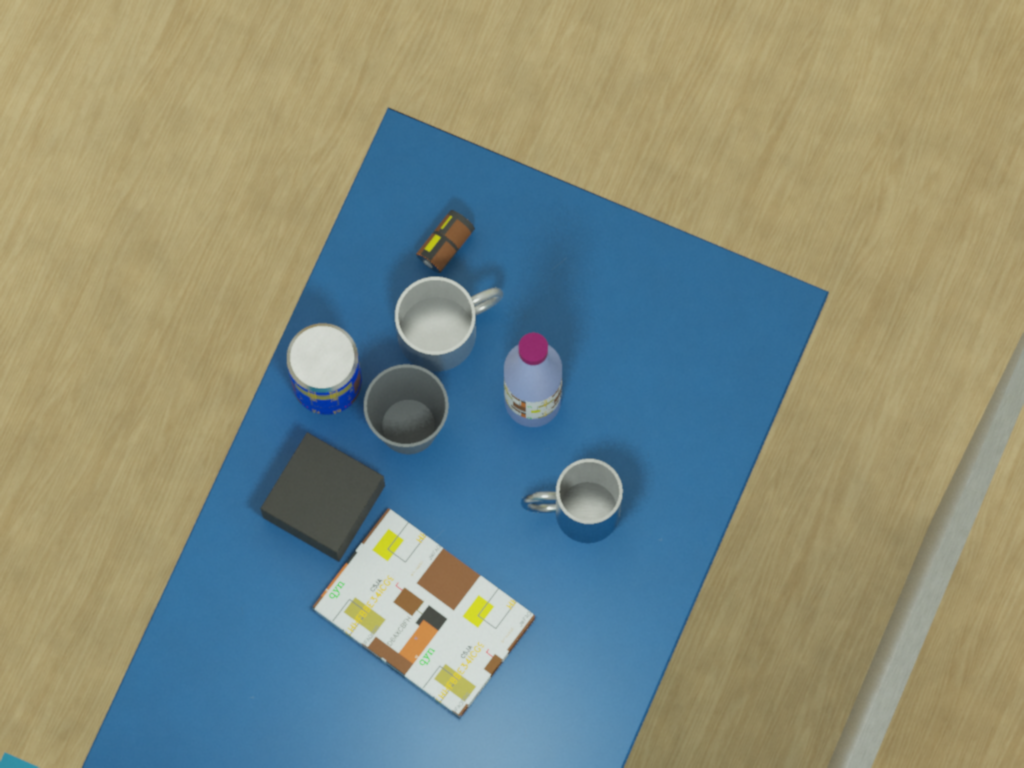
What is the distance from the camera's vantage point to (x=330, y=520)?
4.229 metres

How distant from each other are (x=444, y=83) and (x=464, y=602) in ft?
4.001

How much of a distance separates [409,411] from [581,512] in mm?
212

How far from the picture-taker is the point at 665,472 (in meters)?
4.293

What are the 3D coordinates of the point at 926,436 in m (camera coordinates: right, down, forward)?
(0.528, 0.067, 5.181)

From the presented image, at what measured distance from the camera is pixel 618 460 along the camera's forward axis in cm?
429.6

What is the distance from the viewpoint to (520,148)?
527.1 cm

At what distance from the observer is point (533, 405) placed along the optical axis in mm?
4206

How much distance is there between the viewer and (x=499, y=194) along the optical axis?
4364 mm

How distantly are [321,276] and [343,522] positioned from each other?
285 millimetres

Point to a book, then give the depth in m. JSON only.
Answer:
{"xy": [424, 613], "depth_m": 4.239}

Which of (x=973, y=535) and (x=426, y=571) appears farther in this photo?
(x=973, y=535)

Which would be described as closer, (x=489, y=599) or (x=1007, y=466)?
(x=489, y=599)

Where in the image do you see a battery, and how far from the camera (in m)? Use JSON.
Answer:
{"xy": [445, 241], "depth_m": 4.318}

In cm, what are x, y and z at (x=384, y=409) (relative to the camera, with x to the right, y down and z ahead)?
(-13.5, 2.7, 429.5)

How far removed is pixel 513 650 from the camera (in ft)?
13.942

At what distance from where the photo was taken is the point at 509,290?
4.340 m

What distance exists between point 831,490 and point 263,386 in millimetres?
1089
